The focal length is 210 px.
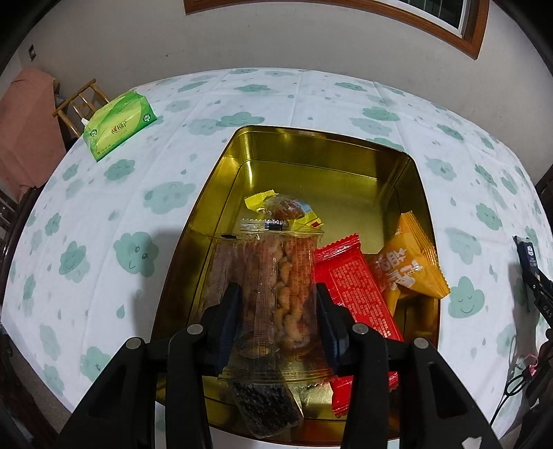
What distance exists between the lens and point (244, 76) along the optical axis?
0.367 meters

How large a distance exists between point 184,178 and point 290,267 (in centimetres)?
17.7

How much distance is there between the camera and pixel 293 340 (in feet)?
0.298

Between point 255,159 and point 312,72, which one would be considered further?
point 312,72

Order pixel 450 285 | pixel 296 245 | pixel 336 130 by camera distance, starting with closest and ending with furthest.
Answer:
pixel 296 245
pixel 450 285
pixel 336 130

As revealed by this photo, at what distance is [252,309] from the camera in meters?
0.103

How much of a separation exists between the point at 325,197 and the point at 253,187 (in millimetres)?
72

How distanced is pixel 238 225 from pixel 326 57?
79.3cm

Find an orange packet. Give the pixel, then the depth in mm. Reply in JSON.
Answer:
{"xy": [411, 269], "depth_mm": 112}

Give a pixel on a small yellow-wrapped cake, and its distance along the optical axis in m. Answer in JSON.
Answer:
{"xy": [283, 207], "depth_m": 0.163}

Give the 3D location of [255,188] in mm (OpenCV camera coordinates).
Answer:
(-20, -47, 208)

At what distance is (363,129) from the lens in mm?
262

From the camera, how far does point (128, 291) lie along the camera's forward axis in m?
0.161

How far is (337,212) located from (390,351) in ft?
0.479

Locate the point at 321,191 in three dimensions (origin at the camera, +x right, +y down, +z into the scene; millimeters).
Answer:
(45, -43, 204)

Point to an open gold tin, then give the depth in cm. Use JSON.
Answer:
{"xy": [311, 152], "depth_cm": 20.0}

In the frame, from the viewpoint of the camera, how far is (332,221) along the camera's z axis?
0.624 feet

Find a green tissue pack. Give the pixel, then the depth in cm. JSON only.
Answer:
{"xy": [118, 124], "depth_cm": 24.4}

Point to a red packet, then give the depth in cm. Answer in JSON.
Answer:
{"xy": [356, 287], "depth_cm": 12.4}

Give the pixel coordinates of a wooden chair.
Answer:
(80, 100)

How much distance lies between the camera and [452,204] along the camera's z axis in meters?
0.200

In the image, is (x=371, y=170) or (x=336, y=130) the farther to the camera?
(x=336, y=130)

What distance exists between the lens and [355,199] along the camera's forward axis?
201 mm
